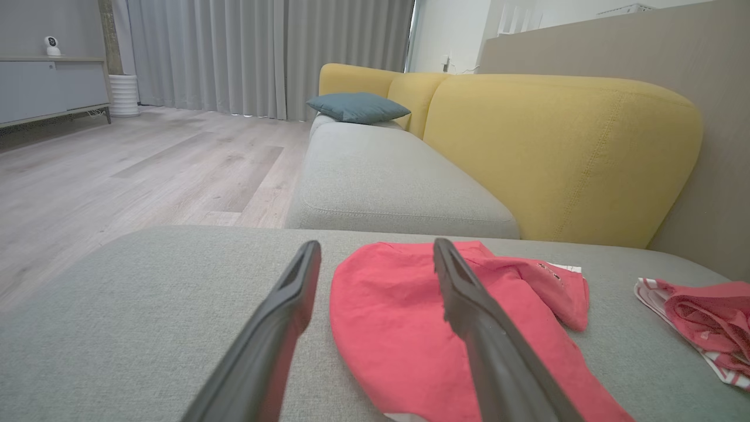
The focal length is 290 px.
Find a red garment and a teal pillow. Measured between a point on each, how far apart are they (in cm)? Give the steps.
Red garment: pixel (402, 349), depth ≈ 21.4 cm
Teal pillow: pixel (353, 107), depth ≈ 161.6 cm
Difference across the image ≈ 76.6 cm
Depth difference = 161.6 − 21.4 = 140.2 cm
Distance = √(difference across the image² + depth difference²) = √(76.6² + 140.2²) = 159.8 cm
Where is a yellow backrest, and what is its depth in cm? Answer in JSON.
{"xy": [579, 145], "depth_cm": 60.3}
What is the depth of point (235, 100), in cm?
337.3
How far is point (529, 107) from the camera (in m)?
0.767
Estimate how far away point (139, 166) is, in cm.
156.7
